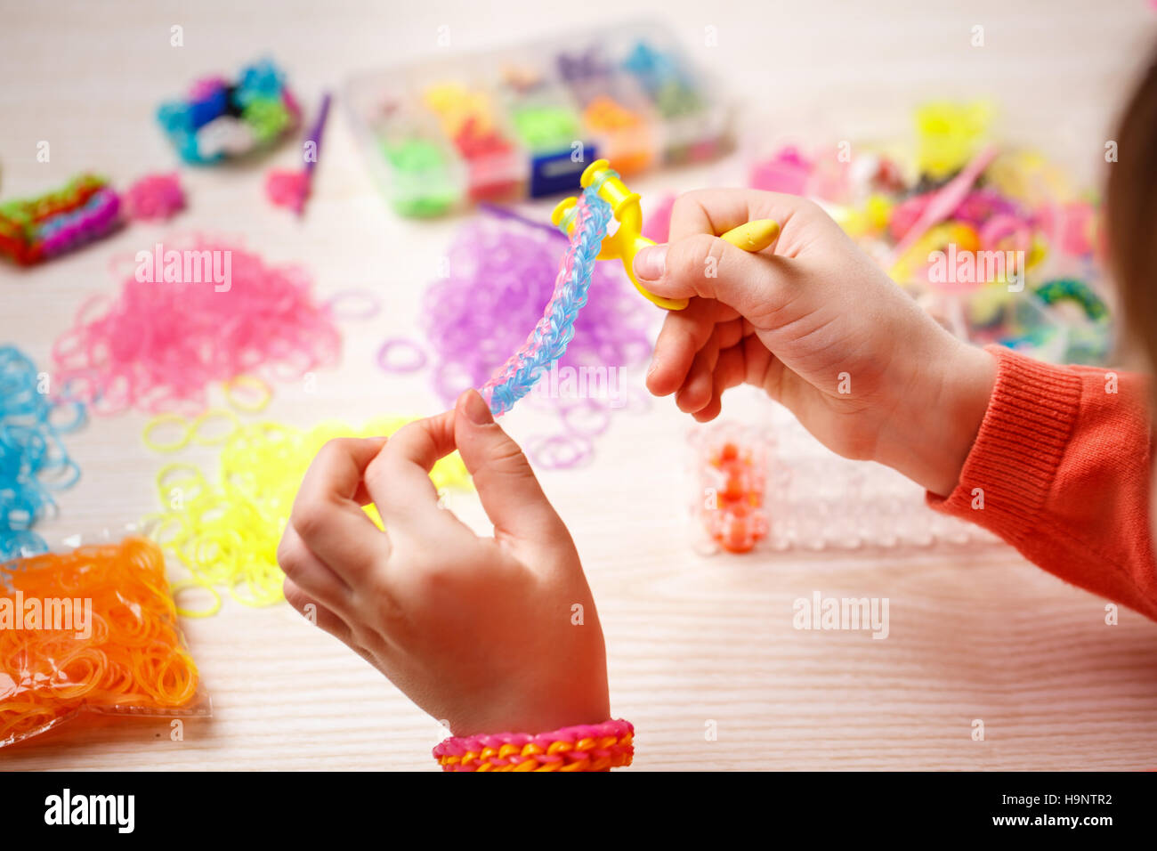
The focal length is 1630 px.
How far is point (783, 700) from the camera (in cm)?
47.3
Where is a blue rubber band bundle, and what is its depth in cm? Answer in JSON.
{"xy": [555, 307], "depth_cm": 45.6}
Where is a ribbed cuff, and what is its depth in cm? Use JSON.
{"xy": [1015, 446], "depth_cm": 47.6}
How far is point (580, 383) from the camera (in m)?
0.568
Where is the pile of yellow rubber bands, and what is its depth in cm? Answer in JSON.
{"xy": [246, 500], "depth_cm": 52.2}
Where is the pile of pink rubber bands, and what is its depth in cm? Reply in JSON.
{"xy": [193, 328], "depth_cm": 57.4}
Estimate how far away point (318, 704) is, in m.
0.472
